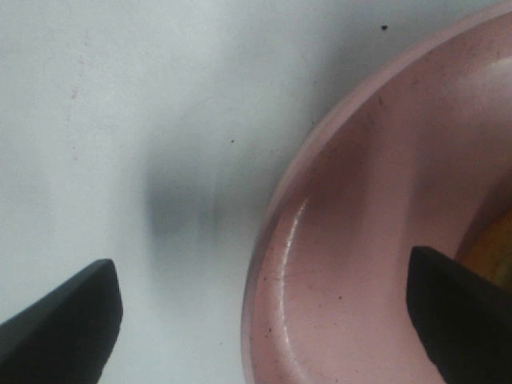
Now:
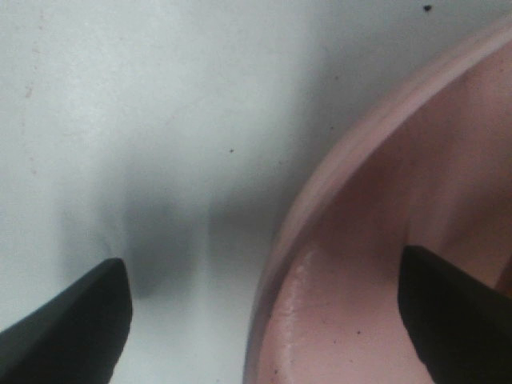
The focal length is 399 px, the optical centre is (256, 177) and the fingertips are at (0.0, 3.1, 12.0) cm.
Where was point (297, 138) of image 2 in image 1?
[284, 131]
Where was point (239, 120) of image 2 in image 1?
[238, 116]
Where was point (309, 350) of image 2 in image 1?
[298, 312]
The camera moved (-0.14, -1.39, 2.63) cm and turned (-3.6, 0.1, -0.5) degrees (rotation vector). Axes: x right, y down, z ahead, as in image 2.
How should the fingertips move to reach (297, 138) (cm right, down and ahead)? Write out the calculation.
Same point in image 1: (284, 131)
Lens distortion: small
Without the rotation = (284, 131) rotated by (3.6, -0.1, 0.5) degrees = (284, 106)
Parallax in y = 106 - 138 = -32 px
Pixels from centre = 106 - 177 = -71 px
Depth = (focal length * move down - pixels from centre * move ahead) / parallax = (399 * (-1.39) - (-71) * 2.63) / (-32) = (-554.61 - (-186.73)) / (-32) = -367.88 / (-32) = 11.5 cm
Right of the camera = (x - centre x) * depth / focal length = (297 - 256) * 11.5 / 399 = 1.2 cm
Down from the camera = (y - centre y) * depth / focal length = (138 - 177) * 11.5 / 399 = -1.1 cm
Offset = (right, down, depth) - fingertips = (1.2, -1.1, 11.5) - (0.0, 3.1, 12.0) = (1.2, -4.2, -0.5) cm
If I closed now, would that point be between the fingertips? no
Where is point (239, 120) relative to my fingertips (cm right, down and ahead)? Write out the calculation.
Same point in image 1: (238, 116)
Lens distortion: small
Without the rotation = (238, 116) rotated by (3.6, -0.1, 0.5) degrees = (238, 90)
Parallax in y = 90 - 120 = -30 px
Pixels from centre = 90 - 177 = -87 px
Depth = (focal length * move down - pixels from centre * move ahead) / parallax = (399 * (-1.39) - (-87) * 2.63) / (-30) = (-554.61 - (-228.81)) / (-30) = -325.8 / (-30) = 10.9 cm
Right of the camera = (x - centre x) * depth / focal length = (239 - 256) * 10.9 / 399 = -0.5 cm
Down from the camera = (y - centre y) * depth / focal length = (120 - 177) * 10.9 / 399 = -1.6 cm
Offset = (right, down, depth) - fingertips = (-0.5, -1.6, 10.9) - (0.0, 3.1, 12.0) = (-0.5, -4.7, -1.1) cm
If I closed now, would that point be between the fingertips? no
